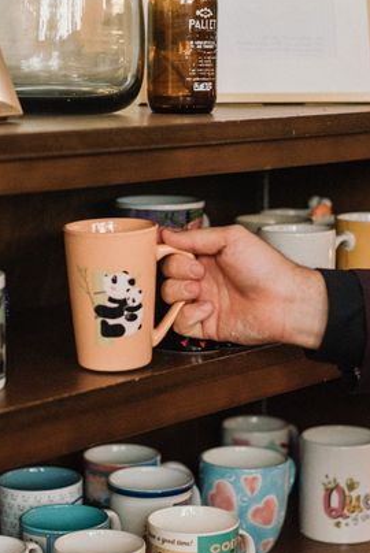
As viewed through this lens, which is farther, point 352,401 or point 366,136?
point 352,401

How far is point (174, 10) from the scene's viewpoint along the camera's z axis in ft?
4.34

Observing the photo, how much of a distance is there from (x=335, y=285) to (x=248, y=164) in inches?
6.9

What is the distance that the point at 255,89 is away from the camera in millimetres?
1502

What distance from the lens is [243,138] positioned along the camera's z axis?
1.25m

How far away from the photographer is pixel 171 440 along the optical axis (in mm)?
1784

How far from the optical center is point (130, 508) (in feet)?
4.65

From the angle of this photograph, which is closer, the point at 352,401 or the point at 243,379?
the point at 243,379

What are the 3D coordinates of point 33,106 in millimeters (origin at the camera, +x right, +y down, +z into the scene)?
(-157, -176, 1245)

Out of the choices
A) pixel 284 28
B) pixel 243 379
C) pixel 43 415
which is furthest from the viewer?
pixel 284 28

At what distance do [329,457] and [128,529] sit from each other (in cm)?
32

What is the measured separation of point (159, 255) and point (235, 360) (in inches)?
5.6

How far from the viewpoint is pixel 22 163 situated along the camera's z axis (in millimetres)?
1042

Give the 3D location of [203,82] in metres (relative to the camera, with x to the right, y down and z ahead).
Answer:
(0.02, -0.21, 1.33)

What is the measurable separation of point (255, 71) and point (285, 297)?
1.07 ft

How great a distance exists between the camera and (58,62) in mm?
1253

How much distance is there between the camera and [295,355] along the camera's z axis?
53.6 inches

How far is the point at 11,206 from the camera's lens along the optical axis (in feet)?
4.86

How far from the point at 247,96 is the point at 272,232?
183 mm

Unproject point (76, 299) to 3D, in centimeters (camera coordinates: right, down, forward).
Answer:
(-11, 2, 118)

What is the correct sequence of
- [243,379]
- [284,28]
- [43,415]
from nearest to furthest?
1. [43,415]
2. [243,379]
3. [284,28]

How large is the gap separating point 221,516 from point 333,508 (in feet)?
0.82

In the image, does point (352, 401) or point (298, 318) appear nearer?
point (298, 318)
